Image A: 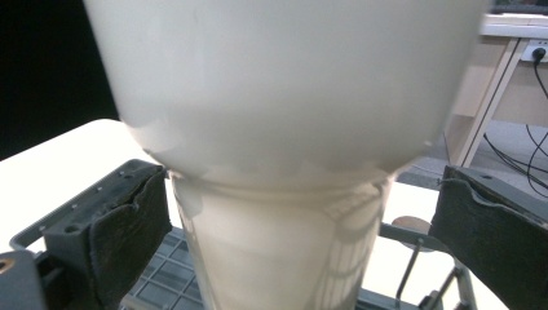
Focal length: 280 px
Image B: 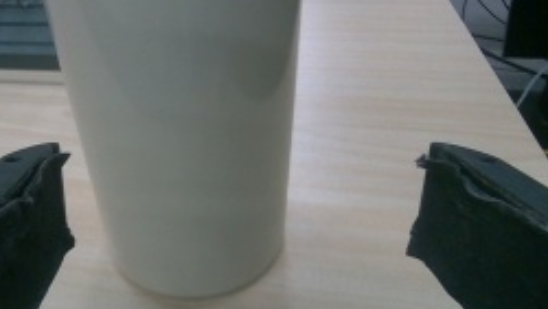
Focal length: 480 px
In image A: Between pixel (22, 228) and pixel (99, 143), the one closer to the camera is pixel (22, 228).
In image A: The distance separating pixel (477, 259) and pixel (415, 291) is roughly 20.0 centimeters.
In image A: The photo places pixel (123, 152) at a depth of 42.8 centimeters.
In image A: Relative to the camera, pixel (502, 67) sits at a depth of 115.8 centimeters.
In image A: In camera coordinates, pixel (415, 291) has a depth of 24.0 centimeters.
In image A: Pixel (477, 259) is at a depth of 7.4 centimeters.
